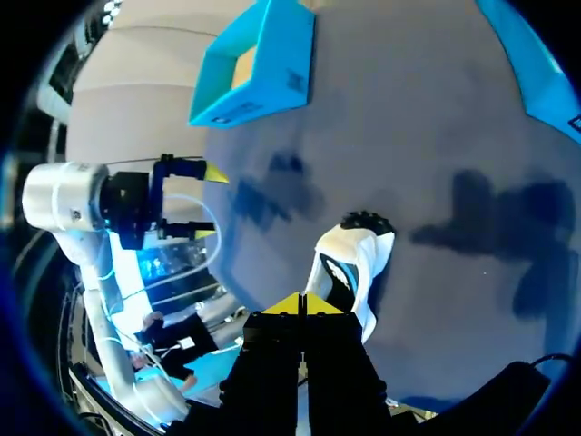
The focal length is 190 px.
Q1. Check whether the distance from the camera to pixel x=380, y=255 exceeds 0.1 m. True or false?
A1. true

Q2. Depth reading at pixel x=278, y=239? Roughly is fine.
A2. Looking through the camera, pixel x=278, y=239 is about 0.46 m away.

Q3. How far into the scene is pixel x=268, y=283, counting from the camera? Roughly is fine.
A3. The camera sees pixel x=268, y=283 at a depth of 0.52 m.

Q4. How far is pixel x=305, y=231 from me, looking through this camera? Roughly is fine.
A4. Pixel x=305, y=231 sits 0.39 m from the camera.

Q5. How far into the scene is pixel x=286, y=207, counting from the camera? Roughly is fine.
A5. The depth of pixel x=286, y=207 is 0.42 m.

Q6. Let me know whether pixel x=331, y=133 is farther from the camera than 0.8 m. True or false?
A6. false

